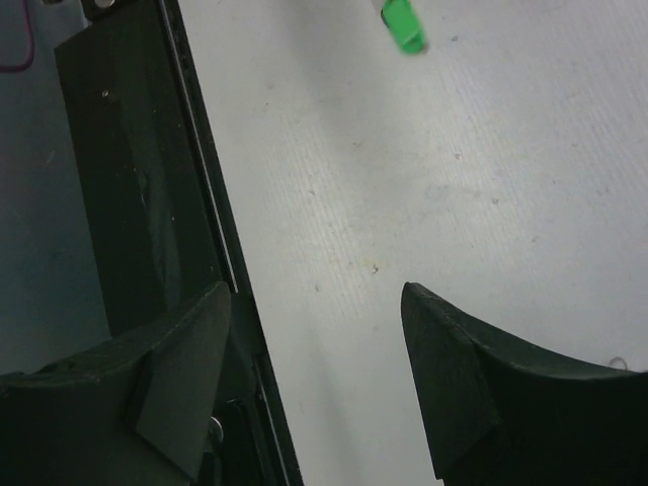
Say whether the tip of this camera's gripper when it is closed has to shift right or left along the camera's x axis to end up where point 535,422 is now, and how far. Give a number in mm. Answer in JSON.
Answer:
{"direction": "right", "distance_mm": 35}

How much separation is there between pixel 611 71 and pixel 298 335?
0.300m

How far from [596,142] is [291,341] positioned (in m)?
0.270

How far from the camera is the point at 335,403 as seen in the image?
1.030 feet

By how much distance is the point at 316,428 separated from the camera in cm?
31.7

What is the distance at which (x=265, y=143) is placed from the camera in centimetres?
35.1

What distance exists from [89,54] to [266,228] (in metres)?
0.286

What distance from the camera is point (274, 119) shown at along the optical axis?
35.0cm

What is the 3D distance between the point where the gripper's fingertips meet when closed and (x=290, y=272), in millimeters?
187

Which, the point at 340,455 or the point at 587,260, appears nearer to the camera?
the point at 587,260

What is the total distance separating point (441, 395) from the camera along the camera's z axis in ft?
0.338

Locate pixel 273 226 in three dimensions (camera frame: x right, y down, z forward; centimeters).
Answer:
(-4.1, -1.3, 34.3)

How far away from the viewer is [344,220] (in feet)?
1.061

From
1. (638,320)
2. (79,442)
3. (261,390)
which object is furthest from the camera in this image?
(261,390)

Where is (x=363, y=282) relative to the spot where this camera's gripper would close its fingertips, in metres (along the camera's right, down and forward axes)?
(0.036, 0.014, 0.165)

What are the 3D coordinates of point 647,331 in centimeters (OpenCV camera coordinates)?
(21.1, 5.8, 25.6)

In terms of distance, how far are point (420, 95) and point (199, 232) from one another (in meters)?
0.223

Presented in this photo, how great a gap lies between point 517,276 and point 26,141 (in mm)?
513

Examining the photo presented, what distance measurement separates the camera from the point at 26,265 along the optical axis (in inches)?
16.73

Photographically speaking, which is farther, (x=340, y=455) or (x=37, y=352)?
(x=37, y=352)

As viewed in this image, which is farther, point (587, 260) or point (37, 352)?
point (37, 352)

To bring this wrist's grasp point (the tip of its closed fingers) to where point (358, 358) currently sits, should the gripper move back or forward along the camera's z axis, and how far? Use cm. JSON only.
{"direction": "forward", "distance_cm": 16.2}

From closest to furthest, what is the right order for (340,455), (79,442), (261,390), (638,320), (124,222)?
(79,442)
(638,320)
(340,455)
(261,390)
(124,222)

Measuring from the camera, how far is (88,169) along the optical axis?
1.340 feet

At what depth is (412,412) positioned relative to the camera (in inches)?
11.64

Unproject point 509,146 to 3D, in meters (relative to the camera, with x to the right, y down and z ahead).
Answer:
(0.137, -0.070, 0.290)

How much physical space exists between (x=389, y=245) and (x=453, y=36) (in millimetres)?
170
